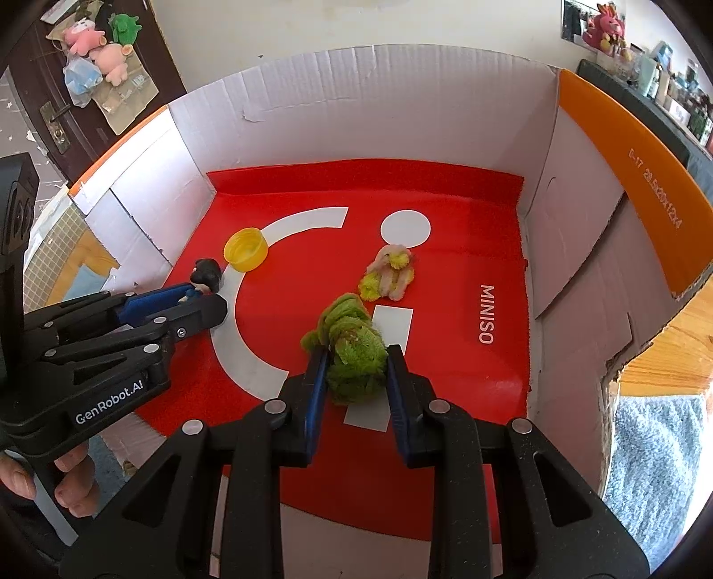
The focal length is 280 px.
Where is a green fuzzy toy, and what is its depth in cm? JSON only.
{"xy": [357, 373], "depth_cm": 10.2}
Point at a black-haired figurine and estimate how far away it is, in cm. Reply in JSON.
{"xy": [206, 276], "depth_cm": 15.7}
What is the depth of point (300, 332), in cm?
14.5
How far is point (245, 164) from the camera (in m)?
0.197
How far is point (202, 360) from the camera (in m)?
0.142
